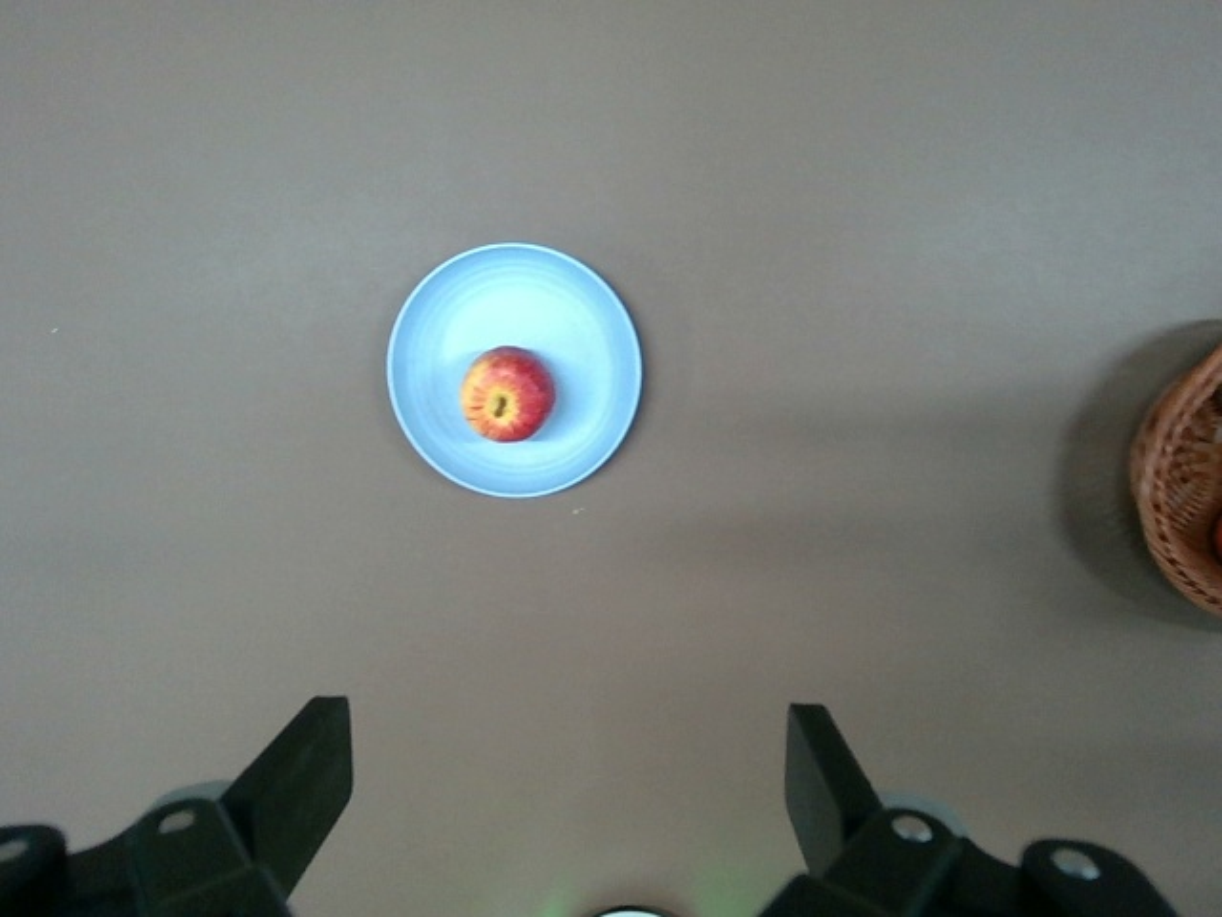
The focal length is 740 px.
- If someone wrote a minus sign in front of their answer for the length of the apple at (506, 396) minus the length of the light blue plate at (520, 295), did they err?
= no
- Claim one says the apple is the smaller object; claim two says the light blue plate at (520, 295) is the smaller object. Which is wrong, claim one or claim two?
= claim two
